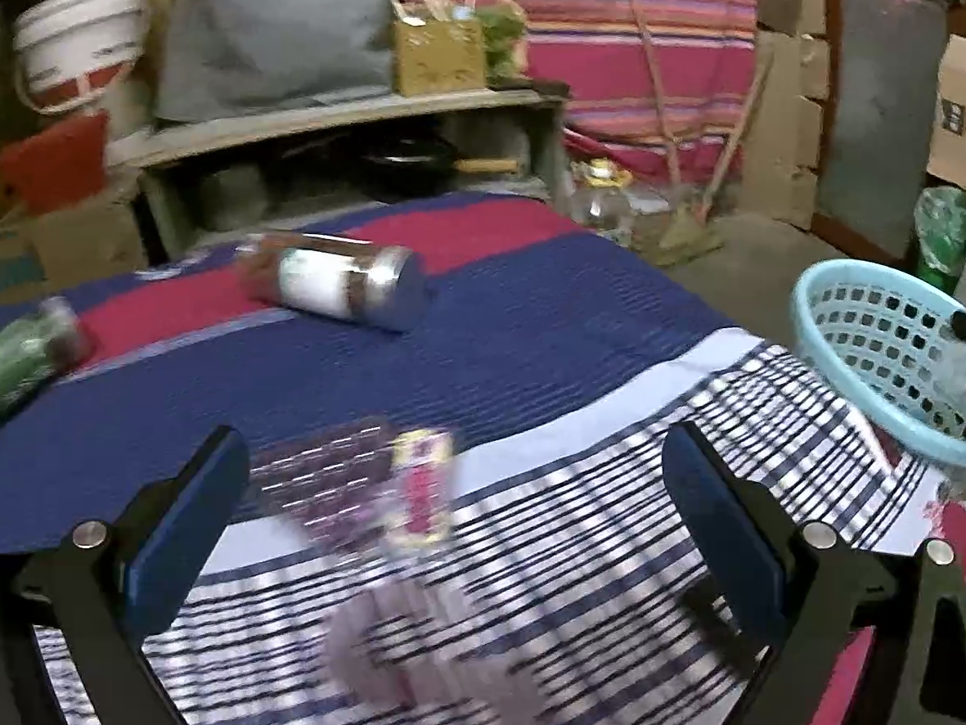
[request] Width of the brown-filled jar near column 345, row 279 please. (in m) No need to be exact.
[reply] around 0.06 metres
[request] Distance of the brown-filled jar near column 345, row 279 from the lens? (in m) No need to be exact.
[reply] around 0.33 metres
